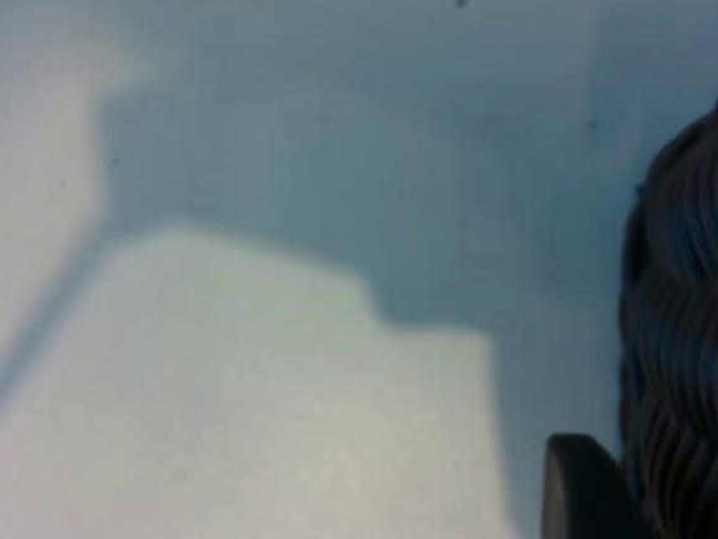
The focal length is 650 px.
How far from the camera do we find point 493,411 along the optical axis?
5.19 inches

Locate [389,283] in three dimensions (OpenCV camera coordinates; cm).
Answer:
(0.6, 0.3, 12.6)

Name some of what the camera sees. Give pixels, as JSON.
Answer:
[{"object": "basket", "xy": [693, 355]}]

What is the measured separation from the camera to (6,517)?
13.9cm

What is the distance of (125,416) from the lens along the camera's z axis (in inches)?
5.28

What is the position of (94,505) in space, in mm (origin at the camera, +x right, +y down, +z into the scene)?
(-56, 50, 138)

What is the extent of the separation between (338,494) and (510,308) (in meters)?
0.05

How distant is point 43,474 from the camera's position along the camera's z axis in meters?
0.14

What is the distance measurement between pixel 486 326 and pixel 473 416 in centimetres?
2.0

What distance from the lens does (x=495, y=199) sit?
0.399ft

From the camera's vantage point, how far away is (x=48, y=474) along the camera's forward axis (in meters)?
0.14

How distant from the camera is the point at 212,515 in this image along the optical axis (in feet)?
0.45

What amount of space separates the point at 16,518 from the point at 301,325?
7.5 centimetres

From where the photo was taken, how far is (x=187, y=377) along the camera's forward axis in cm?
13.2

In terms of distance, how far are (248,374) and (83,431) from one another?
0.04 m
